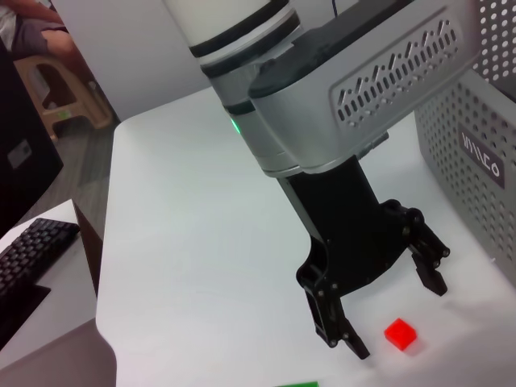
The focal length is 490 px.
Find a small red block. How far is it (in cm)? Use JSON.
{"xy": [400, 334], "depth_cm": 34.6}
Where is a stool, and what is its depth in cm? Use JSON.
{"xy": [89, 105], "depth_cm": 247.1}
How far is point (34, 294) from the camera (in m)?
0.838
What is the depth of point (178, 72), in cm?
80.3
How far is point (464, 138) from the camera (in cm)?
33.4
